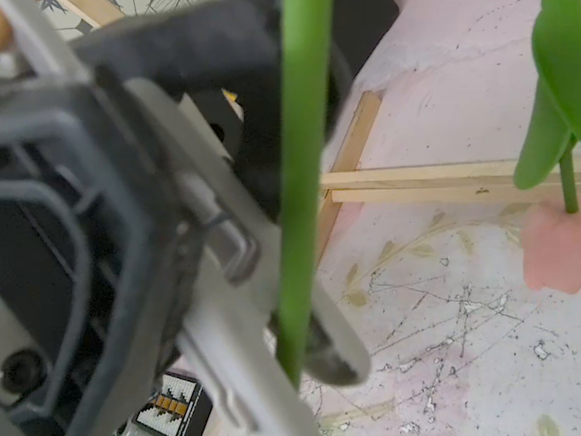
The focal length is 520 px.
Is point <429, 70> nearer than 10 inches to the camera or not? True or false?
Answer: false
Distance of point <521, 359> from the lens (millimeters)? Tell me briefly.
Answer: Point <521, 359> has a depth from the camera of 362 millimeters.
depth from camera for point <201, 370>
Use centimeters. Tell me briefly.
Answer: Measured from the camera, point <201, 370> is 7.9 centimeters away.
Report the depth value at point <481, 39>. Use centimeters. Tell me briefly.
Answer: The camera is separated from point <481, 39> by 55.7 centimeters.
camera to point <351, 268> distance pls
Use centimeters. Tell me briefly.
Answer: The distance from the camera to point <351, 268> is 53.4 centimeters.
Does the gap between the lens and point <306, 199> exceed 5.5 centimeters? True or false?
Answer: true
